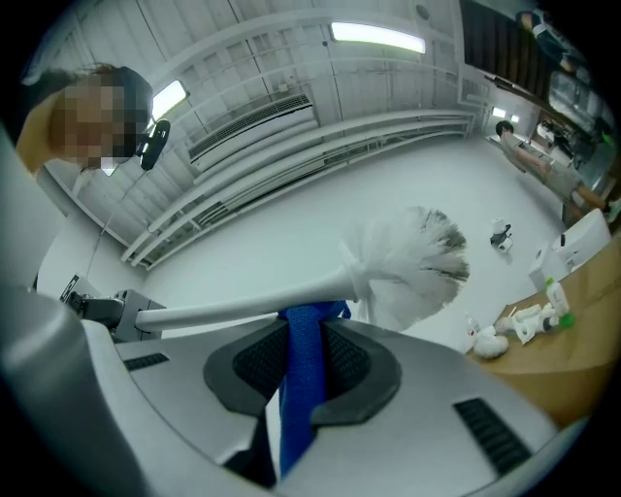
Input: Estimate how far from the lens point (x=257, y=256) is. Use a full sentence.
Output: Seen from the camera, point (x=257, y=256) lies at a depth of 122.4 cm.
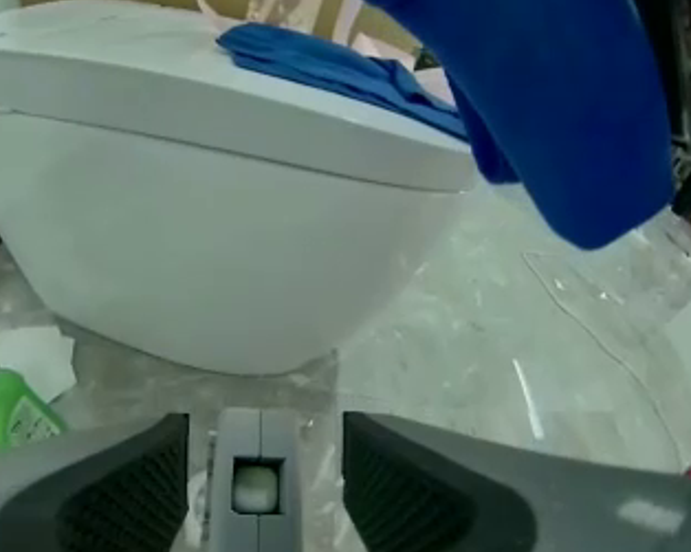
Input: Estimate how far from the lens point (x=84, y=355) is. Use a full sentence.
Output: Seen from the camera, point (x=84, y=355) lies at a depth of 46.3 cm.
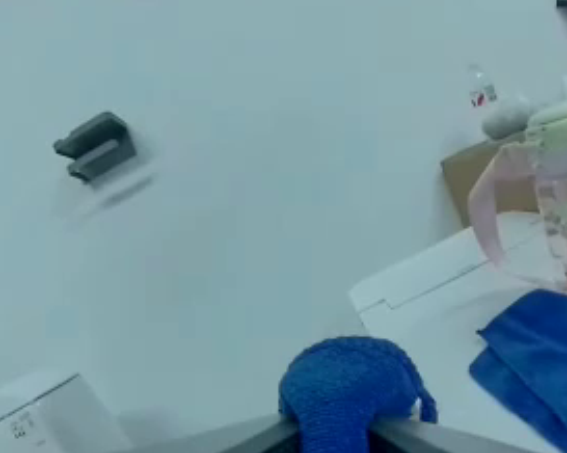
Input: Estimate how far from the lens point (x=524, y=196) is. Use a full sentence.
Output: Seen from the camera, point (x=524, y=196) lies at a depth of 51.3 cm.
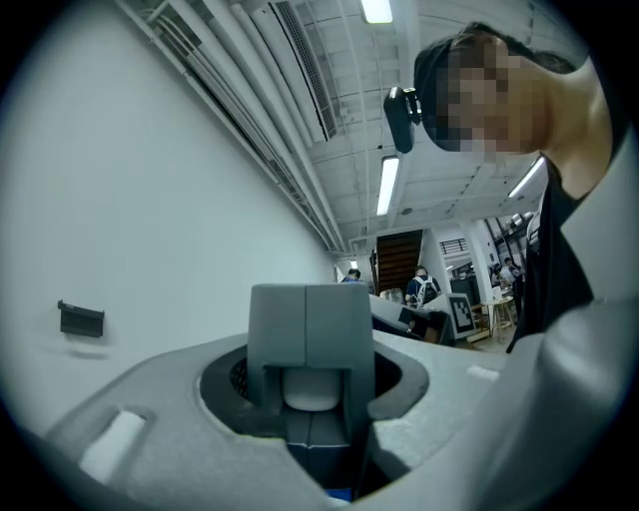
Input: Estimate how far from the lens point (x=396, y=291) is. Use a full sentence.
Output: Seen from the camera, point (x=396, y=291) lies at a depth of 362.6 cm.
